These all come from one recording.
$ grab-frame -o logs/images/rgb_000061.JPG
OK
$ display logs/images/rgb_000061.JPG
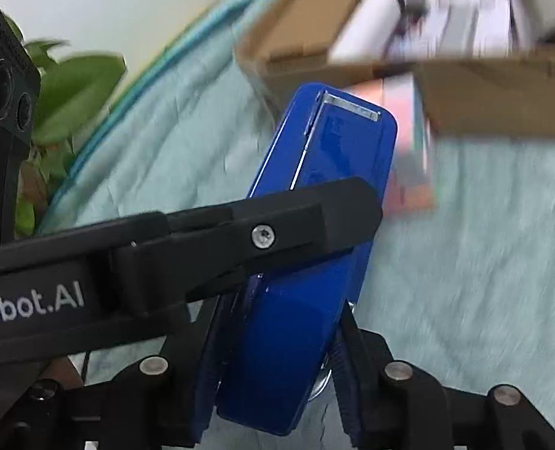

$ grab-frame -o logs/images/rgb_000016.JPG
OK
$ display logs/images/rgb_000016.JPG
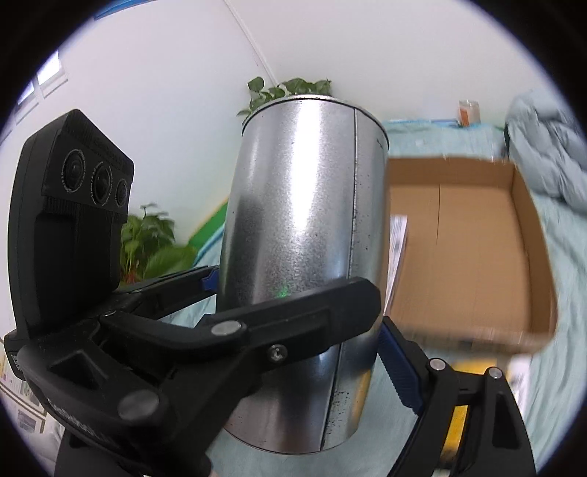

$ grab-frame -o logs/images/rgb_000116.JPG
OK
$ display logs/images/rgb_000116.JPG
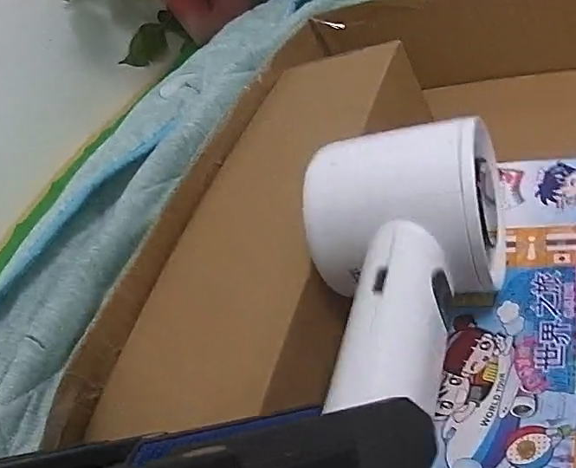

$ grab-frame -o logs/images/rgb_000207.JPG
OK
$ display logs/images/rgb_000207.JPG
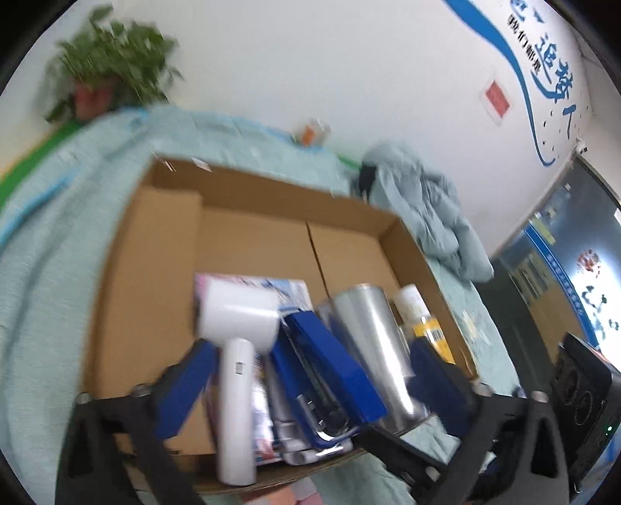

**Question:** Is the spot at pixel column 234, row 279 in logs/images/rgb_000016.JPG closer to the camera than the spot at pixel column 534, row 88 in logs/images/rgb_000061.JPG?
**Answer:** Yes

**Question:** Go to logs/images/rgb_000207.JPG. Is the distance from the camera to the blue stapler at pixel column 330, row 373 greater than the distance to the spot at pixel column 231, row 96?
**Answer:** No

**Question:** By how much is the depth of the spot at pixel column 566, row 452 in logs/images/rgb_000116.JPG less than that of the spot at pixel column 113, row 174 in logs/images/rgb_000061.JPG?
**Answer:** 26.9 centimetres

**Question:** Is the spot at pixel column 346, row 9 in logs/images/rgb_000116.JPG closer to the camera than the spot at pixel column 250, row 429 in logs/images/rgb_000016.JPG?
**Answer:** No

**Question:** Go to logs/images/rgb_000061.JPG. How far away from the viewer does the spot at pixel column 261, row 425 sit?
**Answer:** 10.3 centimetres

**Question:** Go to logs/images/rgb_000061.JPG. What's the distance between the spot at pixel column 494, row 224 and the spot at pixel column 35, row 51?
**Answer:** 52.1 centimetres

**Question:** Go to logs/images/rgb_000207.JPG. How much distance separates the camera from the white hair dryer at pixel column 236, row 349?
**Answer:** 15.6 centimetres

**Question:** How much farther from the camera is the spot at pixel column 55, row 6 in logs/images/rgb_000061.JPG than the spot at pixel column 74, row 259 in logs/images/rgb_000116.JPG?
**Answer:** 14.2 centimetres

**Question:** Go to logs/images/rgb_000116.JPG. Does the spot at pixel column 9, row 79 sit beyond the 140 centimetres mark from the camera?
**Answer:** No

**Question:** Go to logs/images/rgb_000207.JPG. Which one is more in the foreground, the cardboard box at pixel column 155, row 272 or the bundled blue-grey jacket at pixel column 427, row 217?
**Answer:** The cardboard box

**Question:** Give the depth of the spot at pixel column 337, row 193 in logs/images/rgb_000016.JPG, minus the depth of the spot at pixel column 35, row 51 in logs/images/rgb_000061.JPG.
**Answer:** -27.7 centimetres

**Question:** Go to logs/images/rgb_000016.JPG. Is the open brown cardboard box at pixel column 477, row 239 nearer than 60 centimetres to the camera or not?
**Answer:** Yes

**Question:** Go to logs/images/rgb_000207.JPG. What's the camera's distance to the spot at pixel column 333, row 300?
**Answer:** 24.5 centimetres

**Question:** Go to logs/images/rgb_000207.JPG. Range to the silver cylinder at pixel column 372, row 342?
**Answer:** 21.3 centimetres

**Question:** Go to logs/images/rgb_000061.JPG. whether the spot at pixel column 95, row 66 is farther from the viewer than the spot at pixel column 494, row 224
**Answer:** Yes

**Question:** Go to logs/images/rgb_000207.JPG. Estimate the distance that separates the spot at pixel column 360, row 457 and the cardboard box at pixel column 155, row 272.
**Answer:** 27.9 centimetres

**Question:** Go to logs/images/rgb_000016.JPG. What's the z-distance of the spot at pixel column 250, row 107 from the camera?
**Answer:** 83.2 centimetres

